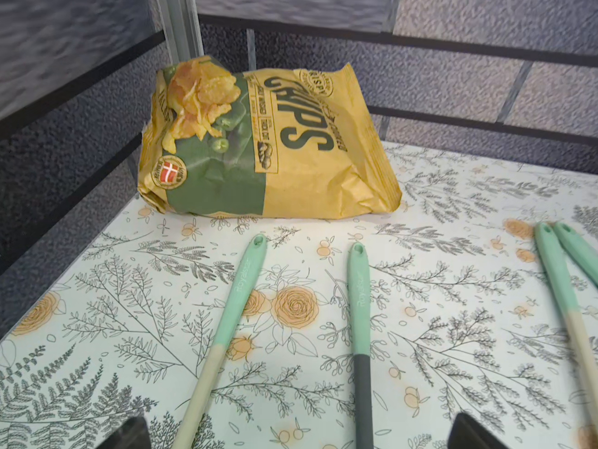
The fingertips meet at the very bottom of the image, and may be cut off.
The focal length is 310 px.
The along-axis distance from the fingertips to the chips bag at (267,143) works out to 23.0 cm.
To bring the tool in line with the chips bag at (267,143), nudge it left.
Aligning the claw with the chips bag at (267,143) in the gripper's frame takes 2.4 cm left and 4.6 cm up.
